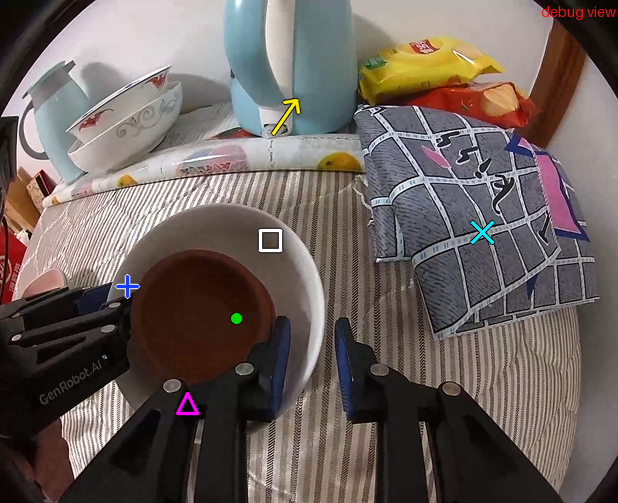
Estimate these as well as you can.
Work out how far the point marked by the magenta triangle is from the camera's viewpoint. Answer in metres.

0.060 m

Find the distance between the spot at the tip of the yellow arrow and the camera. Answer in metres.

0.178 m

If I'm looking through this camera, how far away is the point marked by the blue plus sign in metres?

0.107 m

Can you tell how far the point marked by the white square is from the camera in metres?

0.122 m

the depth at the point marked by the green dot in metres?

0.115 m

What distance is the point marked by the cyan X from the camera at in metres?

0.128 m

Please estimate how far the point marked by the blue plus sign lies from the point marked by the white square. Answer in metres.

0.091 m

